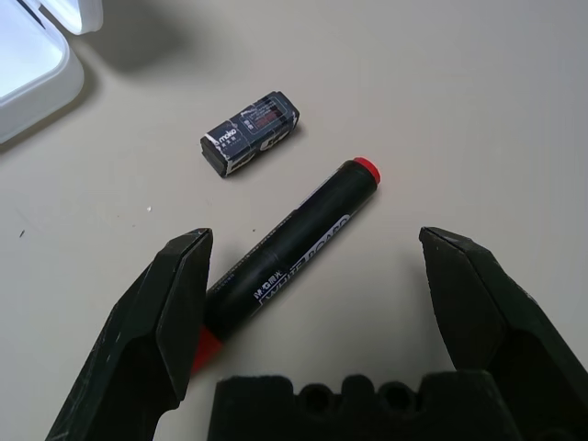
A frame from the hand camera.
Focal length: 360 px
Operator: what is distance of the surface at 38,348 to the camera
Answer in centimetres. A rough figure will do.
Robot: 12
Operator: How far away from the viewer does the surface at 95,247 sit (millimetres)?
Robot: 135
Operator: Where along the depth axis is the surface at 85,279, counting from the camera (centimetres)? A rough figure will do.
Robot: 13
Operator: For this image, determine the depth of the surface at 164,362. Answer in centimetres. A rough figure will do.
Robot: 8
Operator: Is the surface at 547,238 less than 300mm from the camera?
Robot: Yes.
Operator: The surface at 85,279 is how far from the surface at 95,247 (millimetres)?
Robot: 12
